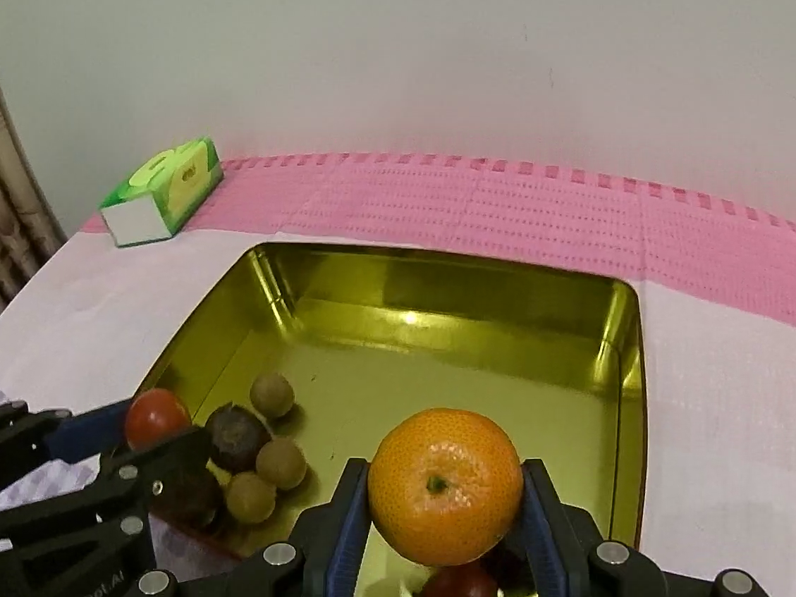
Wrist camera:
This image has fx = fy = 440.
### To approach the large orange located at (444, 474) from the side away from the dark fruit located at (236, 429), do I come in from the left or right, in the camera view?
right

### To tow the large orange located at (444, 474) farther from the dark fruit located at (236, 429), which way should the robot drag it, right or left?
right

